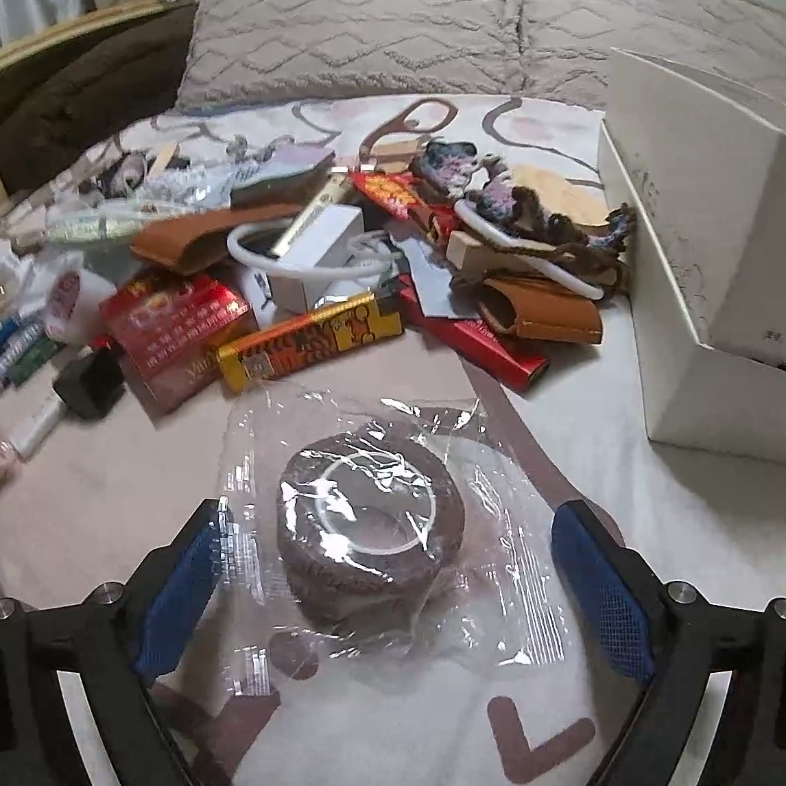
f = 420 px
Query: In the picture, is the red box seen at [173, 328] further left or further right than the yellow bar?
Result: left
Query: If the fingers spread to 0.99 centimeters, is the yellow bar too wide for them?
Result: yes
